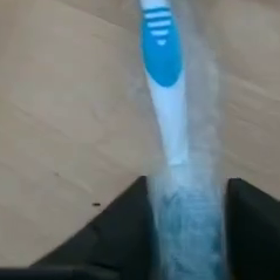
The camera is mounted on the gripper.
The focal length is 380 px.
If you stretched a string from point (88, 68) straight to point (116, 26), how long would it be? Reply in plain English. Close to 1.9 centimetres.
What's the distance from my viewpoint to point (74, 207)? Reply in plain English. Around 10.6 centimetres.
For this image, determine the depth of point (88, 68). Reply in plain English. 12.4 centimetres, roughly.
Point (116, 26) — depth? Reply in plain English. About 13.0 centimetres.
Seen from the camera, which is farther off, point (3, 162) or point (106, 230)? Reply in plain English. Point (3, 162).
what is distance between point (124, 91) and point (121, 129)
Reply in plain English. About 1.3 centimetres.
